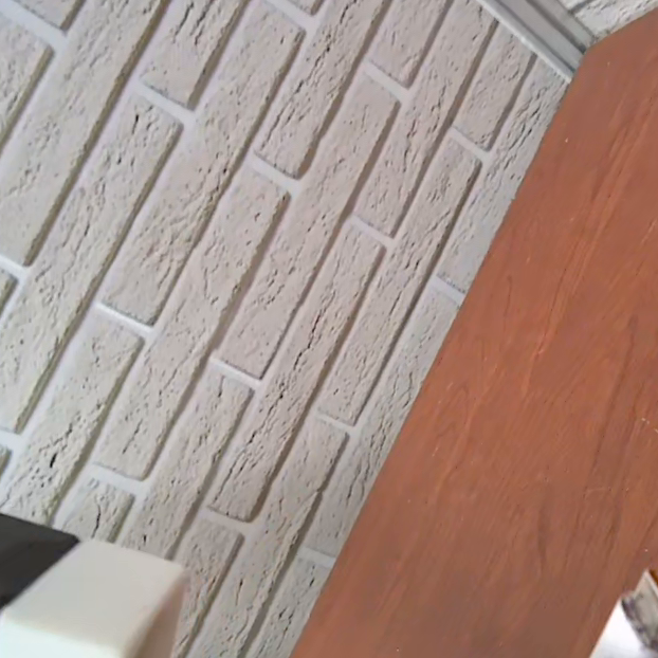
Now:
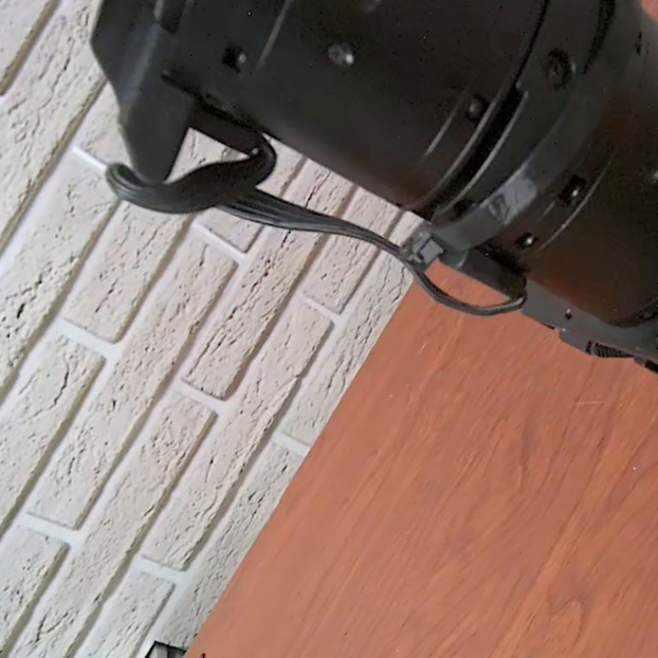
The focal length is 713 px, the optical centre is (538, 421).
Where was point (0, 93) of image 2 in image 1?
[24, 265]
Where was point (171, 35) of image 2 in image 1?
moved
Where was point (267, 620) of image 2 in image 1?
out of view
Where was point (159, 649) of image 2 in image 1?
out of view
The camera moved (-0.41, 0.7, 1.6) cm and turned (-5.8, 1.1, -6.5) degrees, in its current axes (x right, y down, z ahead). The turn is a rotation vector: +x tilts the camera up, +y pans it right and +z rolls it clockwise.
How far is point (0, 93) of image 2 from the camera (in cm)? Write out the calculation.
Match in image 1: (24, 265)
Lens distortion: small, but non-square pixels can throw off triangulation
Depth by eye ~ 48.7 cm
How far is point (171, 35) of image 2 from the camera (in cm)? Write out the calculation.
Match in image 1: it moved, so can't triangulate
Depth by eye ~ 10.7 cm
